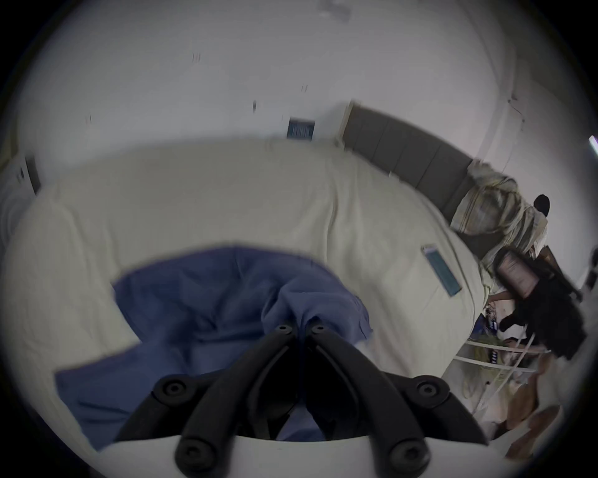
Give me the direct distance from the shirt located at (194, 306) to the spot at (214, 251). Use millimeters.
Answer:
100
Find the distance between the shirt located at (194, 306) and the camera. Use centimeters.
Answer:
19.6
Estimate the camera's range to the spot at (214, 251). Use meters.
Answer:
0.268
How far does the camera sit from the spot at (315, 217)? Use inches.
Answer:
15.7
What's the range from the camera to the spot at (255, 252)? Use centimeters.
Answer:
28.0
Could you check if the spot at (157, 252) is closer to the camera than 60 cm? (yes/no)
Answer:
yes
